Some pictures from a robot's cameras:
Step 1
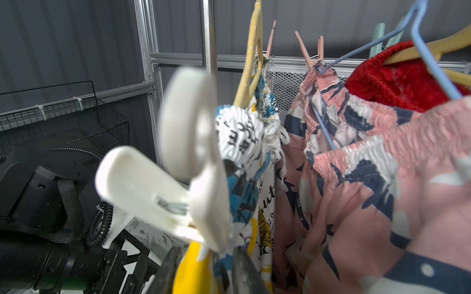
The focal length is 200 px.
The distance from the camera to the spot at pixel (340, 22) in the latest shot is 44.2 centimetres.
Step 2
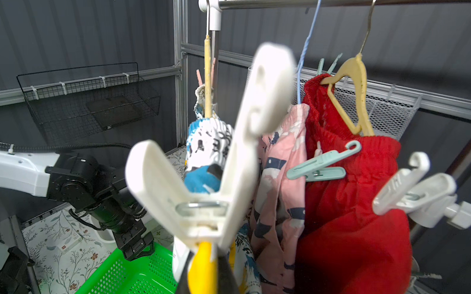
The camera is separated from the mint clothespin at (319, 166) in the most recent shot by 23.6 centimetres.
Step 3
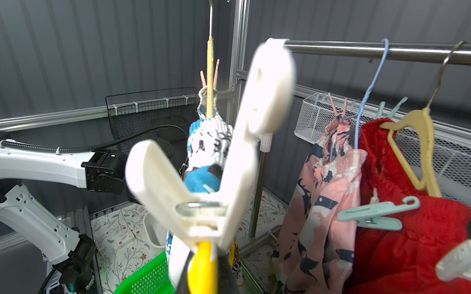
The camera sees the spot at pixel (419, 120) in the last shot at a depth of 30.0 centimetres.
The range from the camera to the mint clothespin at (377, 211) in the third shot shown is 24.8 centimetres.
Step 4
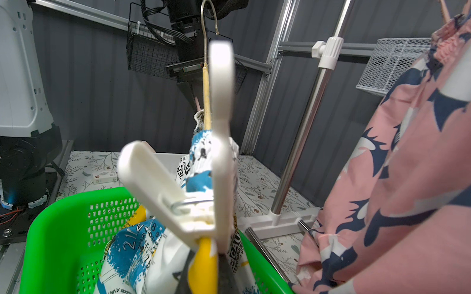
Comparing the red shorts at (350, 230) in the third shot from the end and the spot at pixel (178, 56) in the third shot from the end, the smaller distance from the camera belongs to the red shorts at (350, 230) in the third shot from the end.
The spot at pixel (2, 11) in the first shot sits 34.7 centimetres from the camera.
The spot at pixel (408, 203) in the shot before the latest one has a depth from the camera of 24.1 centimetres.
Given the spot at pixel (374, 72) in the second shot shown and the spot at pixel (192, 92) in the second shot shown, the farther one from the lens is the spot at pixel (192, 92) in the second shot shown.
